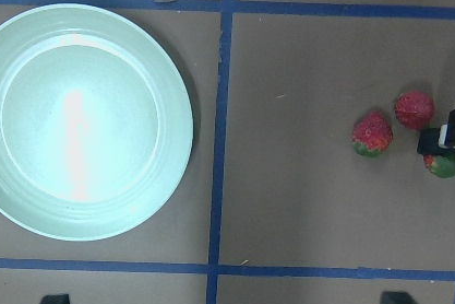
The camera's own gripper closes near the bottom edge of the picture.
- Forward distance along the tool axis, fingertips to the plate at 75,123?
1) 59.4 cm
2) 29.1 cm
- 2
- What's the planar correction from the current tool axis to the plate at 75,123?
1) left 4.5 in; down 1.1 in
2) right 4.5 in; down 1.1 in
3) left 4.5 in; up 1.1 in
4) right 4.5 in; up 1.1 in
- 3
